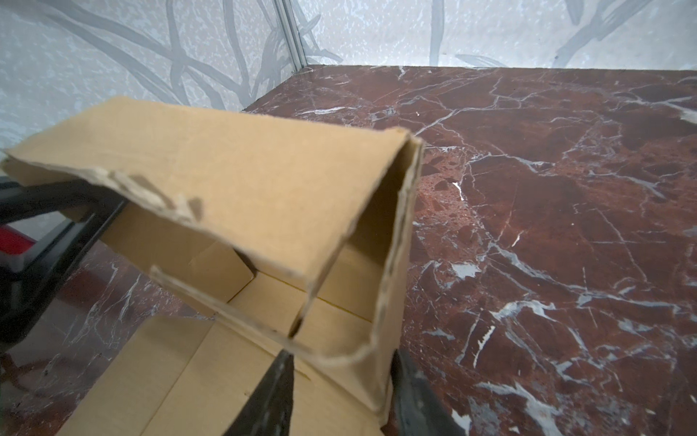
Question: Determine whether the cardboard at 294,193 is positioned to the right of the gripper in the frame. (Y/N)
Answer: N

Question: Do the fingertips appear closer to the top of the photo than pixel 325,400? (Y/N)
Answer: Y

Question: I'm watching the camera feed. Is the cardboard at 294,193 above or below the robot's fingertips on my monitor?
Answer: above

